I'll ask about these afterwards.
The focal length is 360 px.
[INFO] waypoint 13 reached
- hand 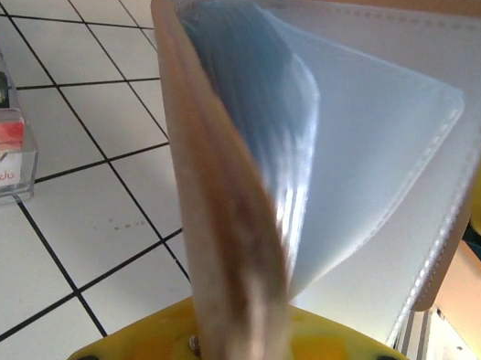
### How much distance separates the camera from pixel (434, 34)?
I'd estimate 5.9 inches.

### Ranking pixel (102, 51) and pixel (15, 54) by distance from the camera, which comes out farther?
Pixel (102, 51), I'd say.

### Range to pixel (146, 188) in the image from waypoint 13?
Approximately 14.8 inches.

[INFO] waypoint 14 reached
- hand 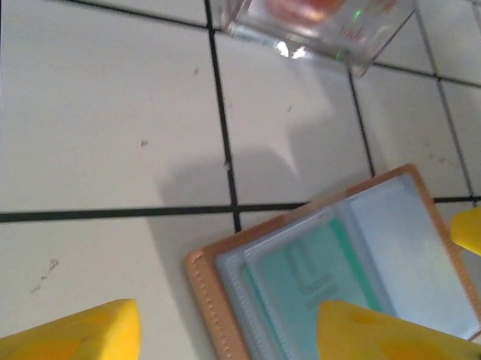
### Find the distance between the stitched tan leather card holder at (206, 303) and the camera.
5.8 inches.

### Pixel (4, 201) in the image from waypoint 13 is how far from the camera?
That's 10.6 inches.

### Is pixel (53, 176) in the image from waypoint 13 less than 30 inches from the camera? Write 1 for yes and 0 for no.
1

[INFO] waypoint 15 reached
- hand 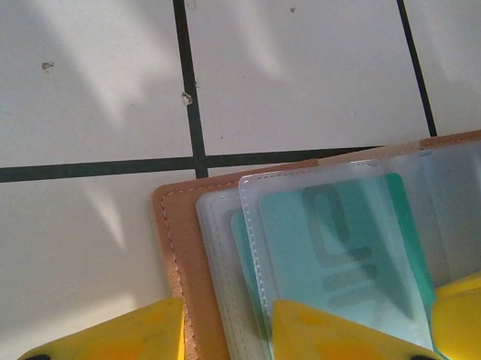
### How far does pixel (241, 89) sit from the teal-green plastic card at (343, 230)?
The distance is about 2.2 inches.

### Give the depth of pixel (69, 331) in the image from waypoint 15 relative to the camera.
Roughly 3.5 inches from the viewpoint.

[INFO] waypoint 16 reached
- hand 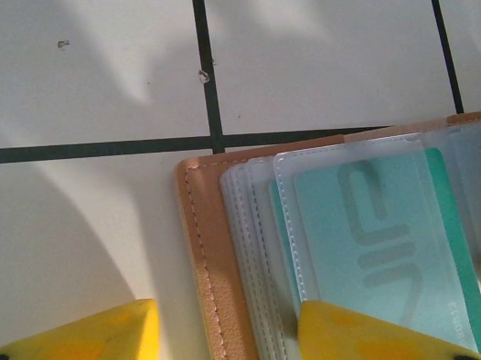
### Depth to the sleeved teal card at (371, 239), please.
About 4.2 inches from the camera.

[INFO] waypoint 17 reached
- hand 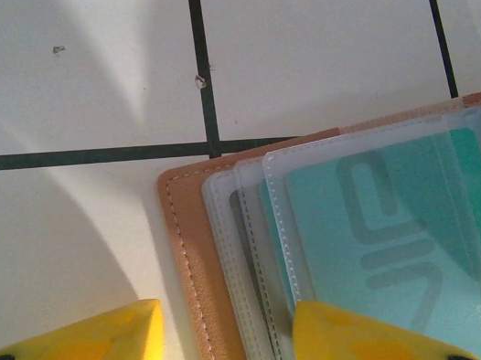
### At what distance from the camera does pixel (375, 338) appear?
It's roughly 2.8 inches from the lens.

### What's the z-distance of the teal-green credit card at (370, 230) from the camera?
4.4 inches or so.

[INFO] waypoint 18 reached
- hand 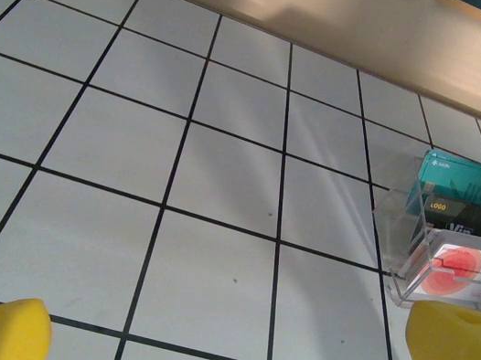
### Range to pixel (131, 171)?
It's about 11.5 inches away.

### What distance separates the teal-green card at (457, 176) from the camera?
It's about 13.1 inches away.

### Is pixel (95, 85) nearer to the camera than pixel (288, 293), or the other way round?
That would be pixel (288, 293).

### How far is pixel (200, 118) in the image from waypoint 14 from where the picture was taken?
Close to 7.0 inches.

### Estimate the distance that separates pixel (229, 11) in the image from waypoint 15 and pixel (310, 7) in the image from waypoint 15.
The distance is about 1.4 inches.

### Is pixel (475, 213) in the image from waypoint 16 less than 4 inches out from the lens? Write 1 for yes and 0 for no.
0

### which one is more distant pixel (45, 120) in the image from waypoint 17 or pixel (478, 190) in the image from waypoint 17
That's pixel (478, 190) in the image from waypoint 17.

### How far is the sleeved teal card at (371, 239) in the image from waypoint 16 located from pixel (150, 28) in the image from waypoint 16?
Around 3.6 inches, point to point.

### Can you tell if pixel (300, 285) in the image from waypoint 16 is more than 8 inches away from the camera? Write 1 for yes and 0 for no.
0

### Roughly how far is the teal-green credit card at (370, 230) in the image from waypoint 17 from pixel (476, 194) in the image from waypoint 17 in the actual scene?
I'd say 1.7 inches.

